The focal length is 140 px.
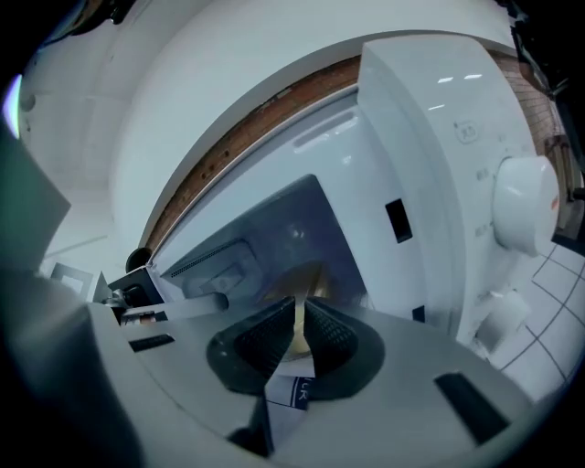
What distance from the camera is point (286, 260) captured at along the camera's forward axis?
409 mm

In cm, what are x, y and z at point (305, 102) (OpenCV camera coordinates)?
(4.2, -50.3, 42.4)

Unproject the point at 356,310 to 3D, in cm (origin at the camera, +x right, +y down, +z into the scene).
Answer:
(3.8, 4.9, 7.5)

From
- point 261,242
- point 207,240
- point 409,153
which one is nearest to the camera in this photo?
point 409,153

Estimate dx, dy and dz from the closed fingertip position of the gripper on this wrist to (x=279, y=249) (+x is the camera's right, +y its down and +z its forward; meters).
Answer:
(-0.041, 0.001, 0.305)

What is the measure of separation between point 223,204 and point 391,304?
13.7cm

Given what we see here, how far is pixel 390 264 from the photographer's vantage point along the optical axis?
0.234 feet

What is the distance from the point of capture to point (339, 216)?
0.074 metres

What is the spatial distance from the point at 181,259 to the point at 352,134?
196 millimetres

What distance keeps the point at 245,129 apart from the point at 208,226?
634 millimetres

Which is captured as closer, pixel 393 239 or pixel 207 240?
pixel 393 239

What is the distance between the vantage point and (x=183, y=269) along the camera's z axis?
212mm

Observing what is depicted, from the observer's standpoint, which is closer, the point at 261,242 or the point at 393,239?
the point at 393,239

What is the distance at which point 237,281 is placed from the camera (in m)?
0.348

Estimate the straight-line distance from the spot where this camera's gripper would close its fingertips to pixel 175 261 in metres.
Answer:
0.141

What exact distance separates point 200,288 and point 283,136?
31.7cm

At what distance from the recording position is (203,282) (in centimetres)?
26.1

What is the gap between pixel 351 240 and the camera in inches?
2.96

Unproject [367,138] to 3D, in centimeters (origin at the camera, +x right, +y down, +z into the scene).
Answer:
(3.7, -4.7, 5.8)

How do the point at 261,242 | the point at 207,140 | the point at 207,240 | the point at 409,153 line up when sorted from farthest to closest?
the point at 207,140, the point at 261,242, the point at 207,240, the point at 409,153

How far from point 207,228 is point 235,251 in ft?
0.948

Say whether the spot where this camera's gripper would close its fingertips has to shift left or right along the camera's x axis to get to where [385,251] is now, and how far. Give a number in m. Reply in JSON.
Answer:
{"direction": "right", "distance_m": 0.059}

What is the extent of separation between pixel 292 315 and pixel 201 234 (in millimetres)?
101

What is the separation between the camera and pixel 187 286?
21.2 cm

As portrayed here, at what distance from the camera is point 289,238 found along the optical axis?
0.392 m

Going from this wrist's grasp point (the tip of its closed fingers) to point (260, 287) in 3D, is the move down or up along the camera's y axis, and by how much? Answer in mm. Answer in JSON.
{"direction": "down", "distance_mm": 111}

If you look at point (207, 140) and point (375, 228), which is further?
point (207, 140)
